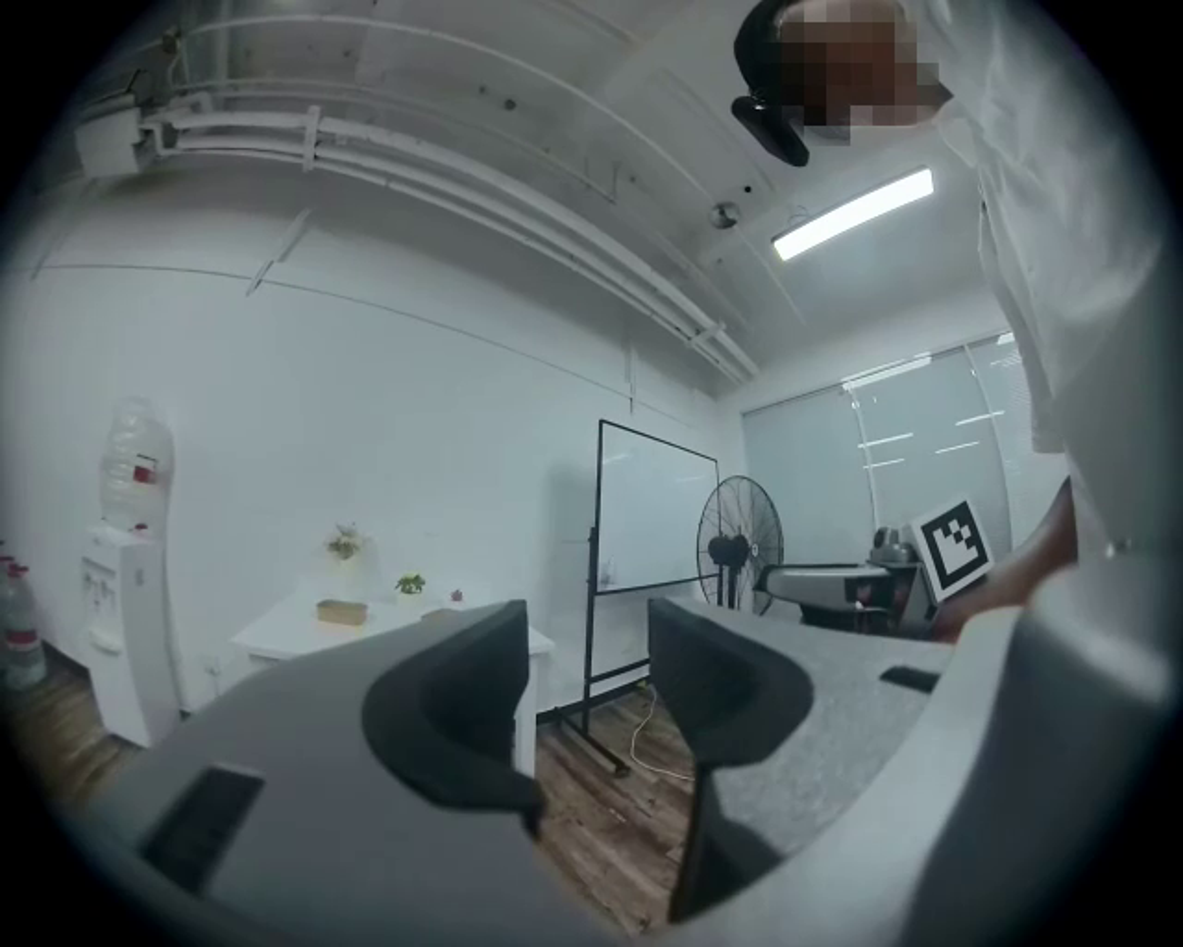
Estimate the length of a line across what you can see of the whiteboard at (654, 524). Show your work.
True span ≈ 89.7 cm
Edges: (652, 585), (658, 441)
Span in the image = √((658 − 652)² + (585 − 441)²) = 144 px
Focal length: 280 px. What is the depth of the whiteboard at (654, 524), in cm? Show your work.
Distance = focal length × true span ÷ span in the image = 280 × 89.7 ÷ 144 = 174.4 cm
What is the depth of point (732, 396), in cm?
297.7
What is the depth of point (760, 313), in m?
2.85
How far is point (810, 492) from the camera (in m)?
2.12
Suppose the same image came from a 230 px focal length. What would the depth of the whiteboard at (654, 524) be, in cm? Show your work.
Distance = focal length × true span ÷ span in the image = 230 × 89.7 ÷ 144 = 143.3 cm
